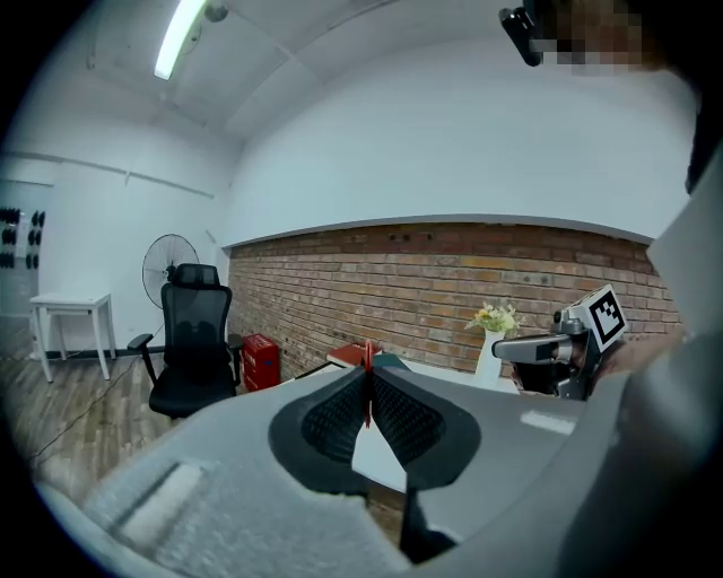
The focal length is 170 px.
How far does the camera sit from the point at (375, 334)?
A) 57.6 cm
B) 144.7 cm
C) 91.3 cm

C) 91.3 cm

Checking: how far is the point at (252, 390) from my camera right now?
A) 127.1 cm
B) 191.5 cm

A) 127.1 cm

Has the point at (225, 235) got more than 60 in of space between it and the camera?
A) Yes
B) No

A) Yes

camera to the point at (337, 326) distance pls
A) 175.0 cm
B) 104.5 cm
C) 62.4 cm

B) 104.5 cm

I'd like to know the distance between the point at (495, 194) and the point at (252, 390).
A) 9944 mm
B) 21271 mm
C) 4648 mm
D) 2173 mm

D) 2173 mm

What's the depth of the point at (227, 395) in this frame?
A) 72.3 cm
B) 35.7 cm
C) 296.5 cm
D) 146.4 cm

A) 72.3 cm

